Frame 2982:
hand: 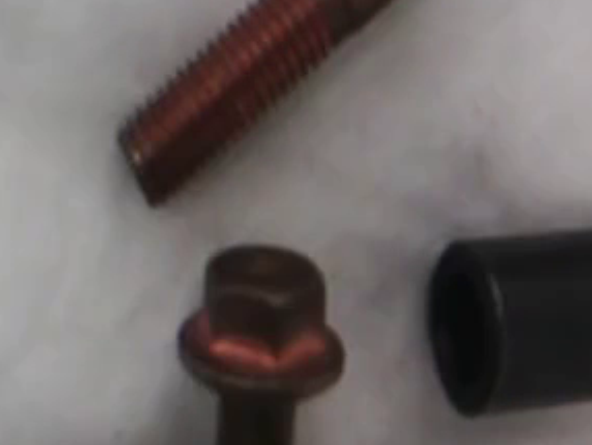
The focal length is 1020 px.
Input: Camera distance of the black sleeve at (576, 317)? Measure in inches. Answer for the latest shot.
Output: The camera is 4 in from the black sleeve at (576, 317).
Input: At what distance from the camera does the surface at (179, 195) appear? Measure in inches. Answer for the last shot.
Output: Roughly 4 in.
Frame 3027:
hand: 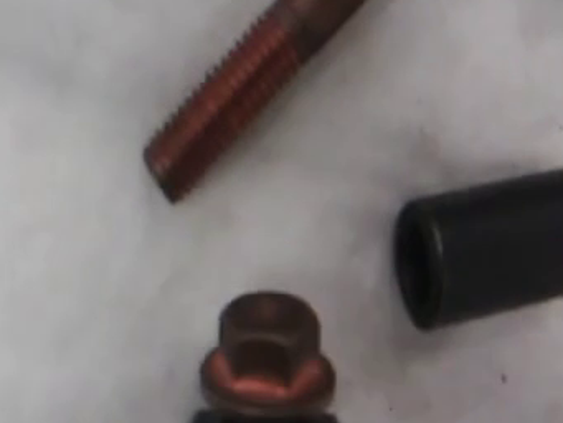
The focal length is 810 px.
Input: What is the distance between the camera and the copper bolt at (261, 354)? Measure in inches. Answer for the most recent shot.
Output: 4 in or so.
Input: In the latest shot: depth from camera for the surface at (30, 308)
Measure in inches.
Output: 5 in from the camera.
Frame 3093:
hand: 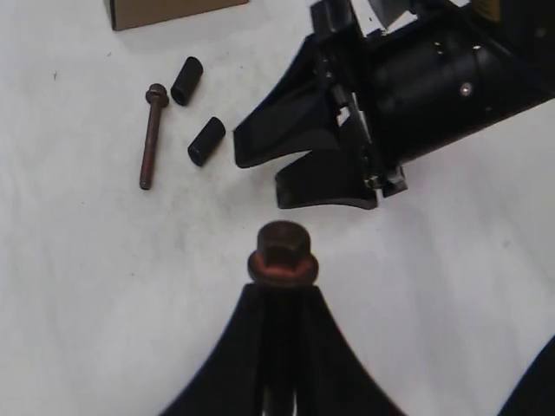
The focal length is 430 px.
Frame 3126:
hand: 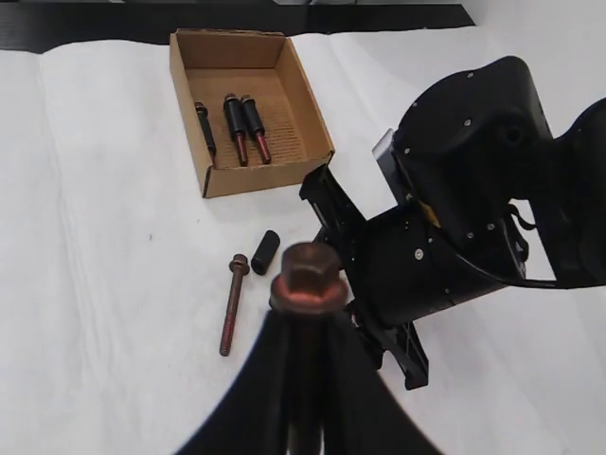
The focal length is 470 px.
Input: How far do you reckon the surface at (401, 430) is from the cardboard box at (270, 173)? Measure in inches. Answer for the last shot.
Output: About 14 in apart.
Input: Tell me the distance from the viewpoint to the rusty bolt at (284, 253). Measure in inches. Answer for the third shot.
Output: The depth is 4 in.
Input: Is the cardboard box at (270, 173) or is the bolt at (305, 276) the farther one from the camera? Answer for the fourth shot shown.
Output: That's the cardboard box.
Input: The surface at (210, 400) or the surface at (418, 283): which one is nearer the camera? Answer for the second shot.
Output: That would be the surface at (210, 400).
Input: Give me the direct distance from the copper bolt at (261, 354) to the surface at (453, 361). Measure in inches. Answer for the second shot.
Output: That's roughly 2 in.
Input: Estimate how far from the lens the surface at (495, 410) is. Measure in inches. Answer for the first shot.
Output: Estimated at 5 in.
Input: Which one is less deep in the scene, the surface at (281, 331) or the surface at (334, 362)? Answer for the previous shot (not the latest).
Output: Looks like the surface at (334, 362).
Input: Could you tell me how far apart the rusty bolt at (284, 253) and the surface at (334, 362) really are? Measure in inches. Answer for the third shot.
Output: Looks like 1 in.
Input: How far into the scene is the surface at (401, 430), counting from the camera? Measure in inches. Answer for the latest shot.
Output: The surface at (401, 430) sits about 3 in away.
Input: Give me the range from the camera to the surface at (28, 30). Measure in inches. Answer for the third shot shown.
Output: Close to 13 in.
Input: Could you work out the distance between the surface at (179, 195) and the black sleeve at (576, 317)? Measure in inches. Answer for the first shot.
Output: About 2 in.
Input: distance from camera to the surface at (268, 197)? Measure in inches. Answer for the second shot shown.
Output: 5 in, roughly.
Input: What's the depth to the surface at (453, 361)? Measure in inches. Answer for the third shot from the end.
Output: It's roughly 5 in from the lens.
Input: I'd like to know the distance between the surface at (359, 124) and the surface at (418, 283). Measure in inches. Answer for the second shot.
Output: approx 1 in
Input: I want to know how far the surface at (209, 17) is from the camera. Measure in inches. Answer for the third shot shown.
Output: It's roughly 15 in from the lens.
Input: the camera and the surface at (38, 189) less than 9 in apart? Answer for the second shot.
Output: Yes.
